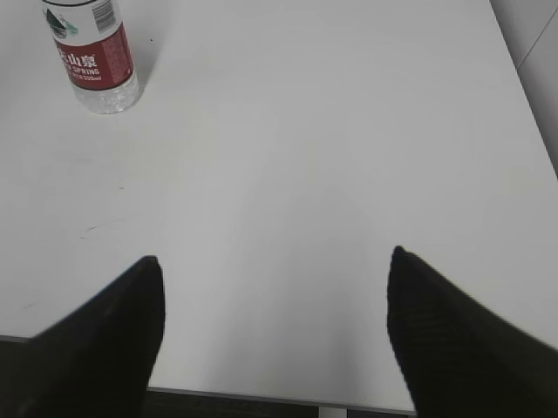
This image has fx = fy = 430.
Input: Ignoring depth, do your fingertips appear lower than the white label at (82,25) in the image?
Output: yes
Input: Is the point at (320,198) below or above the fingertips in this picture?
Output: above
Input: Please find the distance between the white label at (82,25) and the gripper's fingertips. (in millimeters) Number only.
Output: 321
